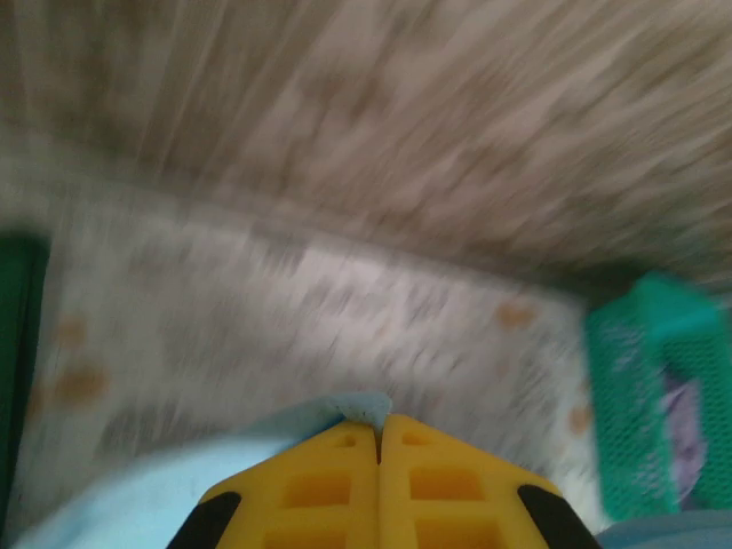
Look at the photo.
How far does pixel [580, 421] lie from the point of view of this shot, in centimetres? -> From the lens, pixel [580, 421] is about 59.9 cm away.
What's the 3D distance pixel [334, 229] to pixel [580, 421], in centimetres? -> Straight-line distance, pixel [334, 229] to pixel [580, 421]: 42.8 cm.
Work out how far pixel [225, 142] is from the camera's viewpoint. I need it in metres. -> Pixel [225, 142] lies at roughly 0.340 m from the camera.
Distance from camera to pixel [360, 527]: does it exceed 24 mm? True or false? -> True.
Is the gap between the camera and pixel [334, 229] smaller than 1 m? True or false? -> True.
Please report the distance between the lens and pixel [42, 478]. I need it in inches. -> The camera sees pixel [42, 478] at a depth of 11.1 in.
